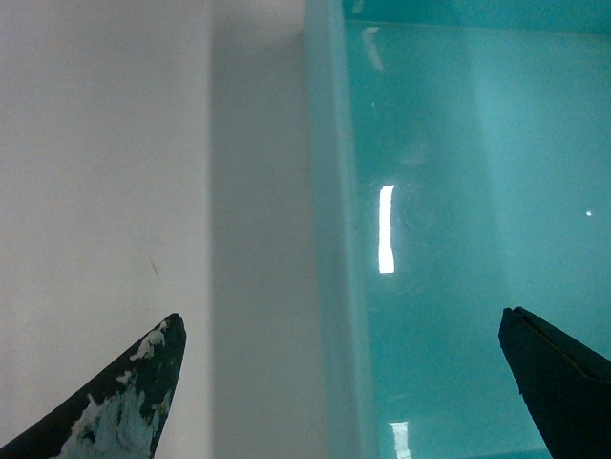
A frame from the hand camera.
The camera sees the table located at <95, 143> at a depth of 0.170 meters.
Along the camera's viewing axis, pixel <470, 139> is 0.195 meters out.
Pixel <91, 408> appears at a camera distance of 0.066 meters.
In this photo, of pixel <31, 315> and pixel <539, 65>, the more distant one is pixel <539, 65>.
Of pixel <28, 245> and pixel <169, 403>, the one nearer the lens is pixel <169, 403>.
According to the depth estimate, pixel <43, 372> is 0.149 meters from the camera.
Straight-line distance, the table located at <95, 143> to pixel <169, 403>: 0.130 meters.
